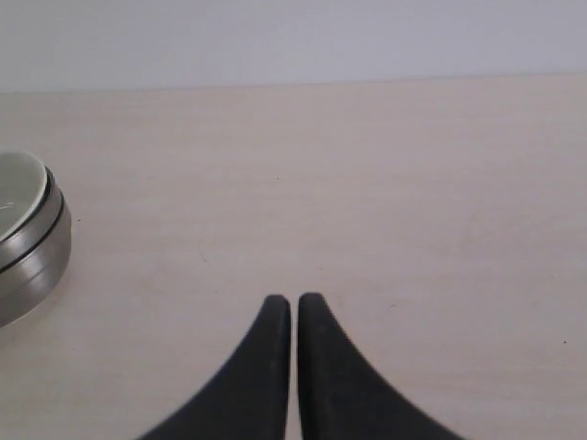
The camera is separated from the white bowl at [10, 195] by 36.8 cm.
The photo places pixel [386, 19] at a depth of 60.2 cm.
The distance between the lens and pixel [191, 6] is 60.8 cm.
